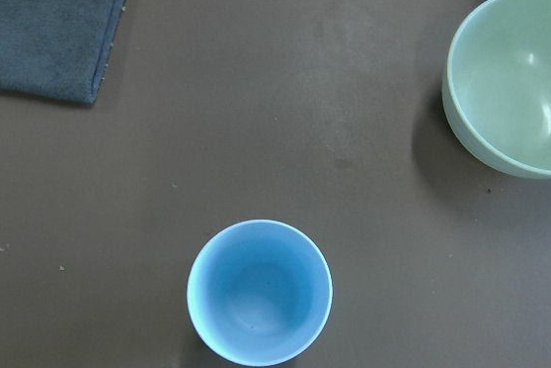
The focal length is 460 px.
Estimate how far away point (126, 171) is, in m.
0.34
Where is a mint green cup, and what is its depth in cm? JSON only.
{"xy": [519, 81], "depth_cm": 35.0}
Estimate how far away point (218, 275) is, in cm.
29.2
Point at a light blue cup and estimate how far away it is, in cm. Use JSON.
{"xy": [261, 281], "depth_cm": 32.4}
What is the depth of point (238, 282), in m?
0.32
